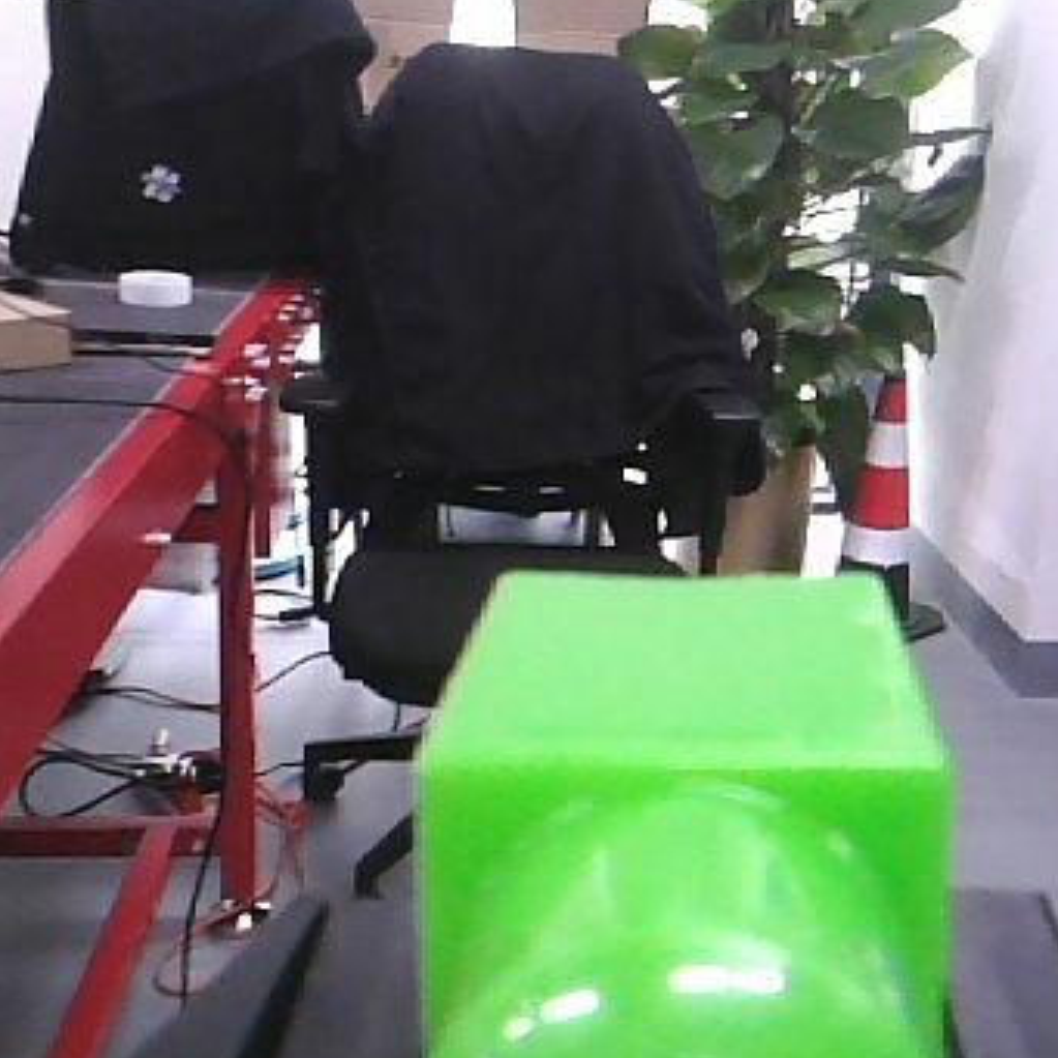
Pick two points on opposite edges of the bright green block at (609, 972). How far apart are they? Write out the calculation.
Actual span ≈ 3.1 cm
Edge pixels: (423, 972), (947, 972)
Span in the image = 947 − 423 = 524 px
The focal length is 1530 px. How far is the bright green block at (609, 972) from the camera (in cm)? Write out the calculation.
Distance from the camera = focal length × actual span ÷ span in the image = 1530 × 3.1 ÷ 524 = 9.1 cm
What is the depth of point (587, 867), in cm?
8.6
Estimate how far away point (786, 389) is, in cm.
283.2
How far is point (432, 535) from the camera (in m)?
2.186
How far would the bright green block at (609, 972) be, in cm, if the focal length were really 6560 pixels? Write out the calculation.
Distance from the camera = focal length × actual span ÷ span in the image = 6560 × 3.1 ÷ 524 = 38.8 cm
